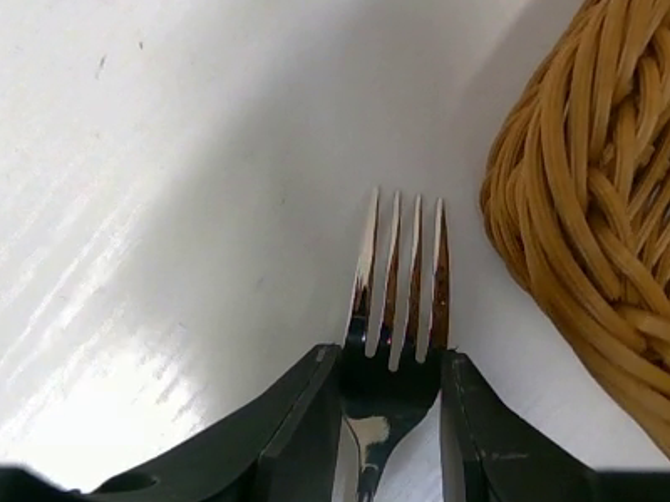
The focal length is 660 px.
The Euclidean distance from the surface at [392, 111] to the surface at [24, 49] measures 0.077 meters.
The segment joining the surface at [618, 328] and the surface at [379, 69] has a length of 0.084 meters.
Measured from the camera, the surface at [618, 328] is 0.092 meters away.
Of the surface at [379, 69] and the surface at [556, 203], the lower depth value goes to the surface at [556, 203].
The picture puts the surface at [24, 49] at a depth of 0.143 meters.
